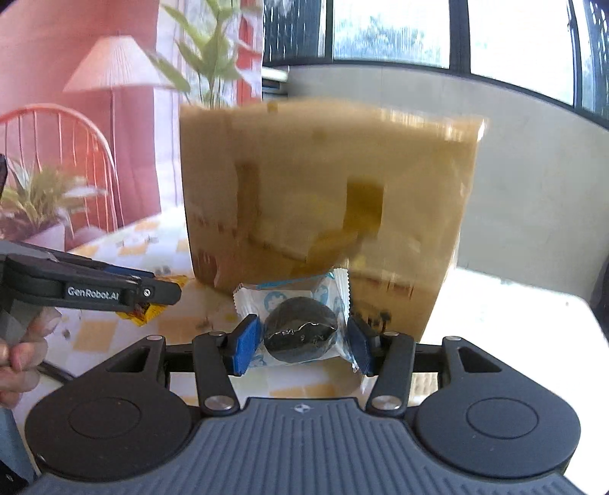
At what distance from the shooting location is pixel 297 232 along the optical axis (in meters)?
0.239

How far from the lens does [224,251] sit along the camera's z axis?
0.310 m

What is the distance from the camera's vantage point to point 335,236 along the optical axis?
22.1 cm

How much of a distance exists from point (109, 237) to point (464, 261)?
158.3cm

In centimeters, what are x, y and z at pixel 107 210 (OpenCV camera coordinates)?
(-44.0, -9.6, 51.9)

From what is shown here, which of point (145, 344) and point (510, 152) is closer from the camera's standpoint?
point (145, 344)

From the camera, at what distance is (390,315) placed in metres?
0.229

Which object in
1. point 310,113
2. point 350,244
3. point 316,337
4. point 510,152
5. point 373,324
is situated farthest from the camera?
point 510,152

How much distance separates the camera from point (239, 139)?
0.233m

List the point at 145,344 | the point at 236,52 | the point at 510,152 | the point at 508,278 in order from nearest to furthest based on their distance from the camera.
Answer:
the point at 145,344 < the point at 236,52 < the point at 510,152 < the point at 508,278

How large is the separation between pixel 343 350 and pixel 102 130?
0.622 metres

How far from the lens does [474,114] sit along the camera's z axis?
3.510ft

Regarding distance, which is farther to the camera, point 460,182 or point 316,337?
point 460,182

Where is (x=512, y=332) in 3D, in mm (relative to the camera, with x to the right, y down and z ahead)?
(280, 106, 293)

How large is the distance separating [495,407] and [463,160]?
15.2 centimetres

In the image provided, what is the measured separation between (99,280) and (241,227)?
155 millimetres

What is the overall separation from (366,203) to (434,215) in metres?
0.049

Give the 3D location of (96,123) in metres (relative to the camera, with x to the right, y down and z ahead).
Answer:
(-0.431, -0.270, 0.424)

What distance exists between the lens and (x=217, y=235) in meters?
0.306

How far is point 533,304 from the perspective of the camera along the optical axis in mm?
346

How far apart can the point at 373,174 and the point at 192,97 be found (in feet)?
2.113

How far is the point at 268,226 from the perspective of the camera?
0.832ft

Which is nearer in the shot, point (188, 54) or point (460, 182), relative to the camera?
point (460, 182)
